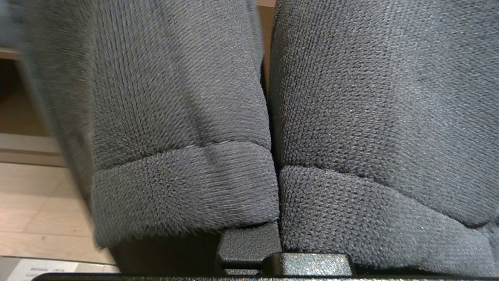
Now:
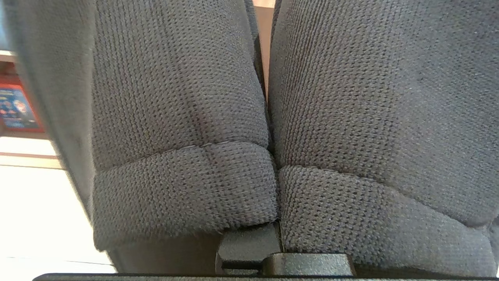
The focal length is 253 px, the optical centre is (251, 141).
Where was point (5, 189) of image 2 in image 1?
out of view
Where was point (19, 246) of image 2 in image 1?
out of view
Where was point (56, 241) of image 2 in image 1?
out of view
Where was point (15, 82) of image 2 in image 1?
out of view
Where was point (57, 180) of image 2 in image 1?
out of view
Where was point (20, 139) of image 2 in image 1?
out of view
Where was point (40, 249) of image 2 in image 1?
out of view
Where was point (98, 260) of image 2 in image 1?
out of view
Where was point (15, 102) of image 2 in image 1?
out of view
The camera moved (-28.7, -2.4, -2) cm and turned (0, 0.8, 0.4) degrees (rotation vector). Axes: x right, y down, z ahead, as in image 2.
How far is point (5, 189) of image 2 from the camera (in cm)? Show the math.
Match in image 1: out of view, so can't triangulate
Depth by eye ≈ 81.3 cm
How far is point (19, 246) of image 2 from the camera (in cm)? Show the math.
Match in image 1: out of view, so can't triangulate
Depth by eye ≈ 69.1 cm
